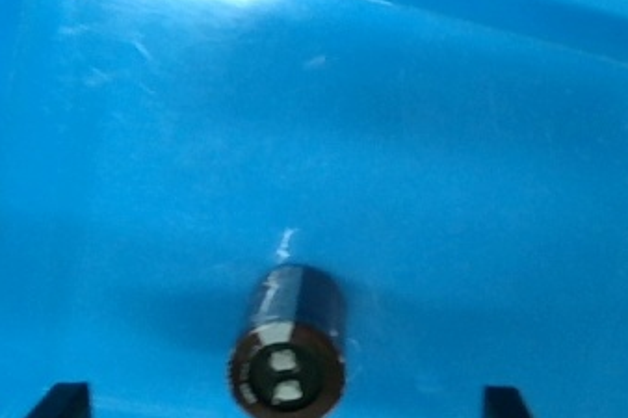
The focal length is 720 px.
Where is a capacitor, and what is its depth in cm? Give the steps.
Pixel: (285, 361)
Edges: (235, 347), (342, 347)
Size in pixels = 342 - 235 = 107 px
True size ≈ 2.7 cm
Depth = focal length × true size / size in pixels = 720 × 2.7 / 107 = 18.2 cm
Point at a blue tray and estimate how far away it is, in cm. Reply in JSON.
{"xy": [599, 181], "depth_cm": 21.0}
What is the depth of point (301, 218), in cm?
21.4
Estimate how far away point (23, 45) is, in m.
0.205
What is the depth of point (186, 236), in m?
0.216
